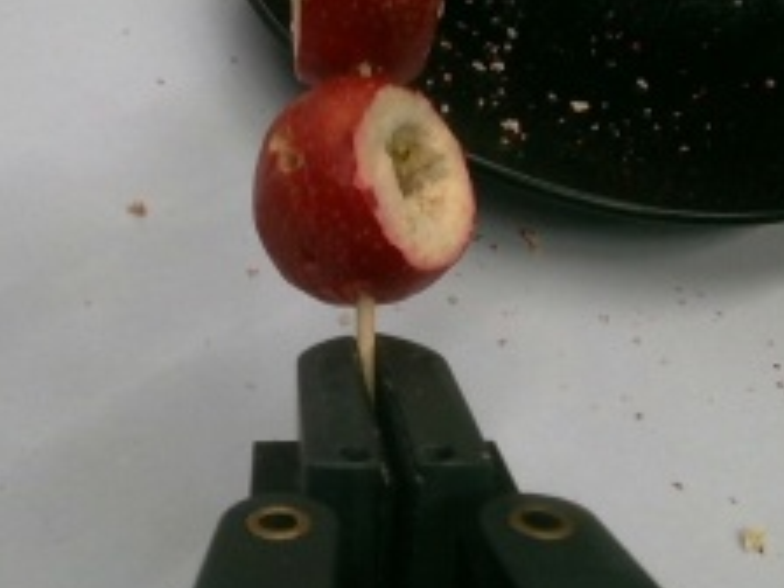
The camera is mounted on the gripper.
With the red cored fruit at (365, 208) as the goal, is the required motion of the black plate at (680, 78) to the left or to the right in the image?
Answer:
left
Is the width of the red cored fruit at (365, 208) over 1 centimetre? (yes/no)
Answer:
Yes
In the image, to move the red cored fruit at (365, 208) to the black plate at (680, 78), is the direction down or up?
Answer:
up
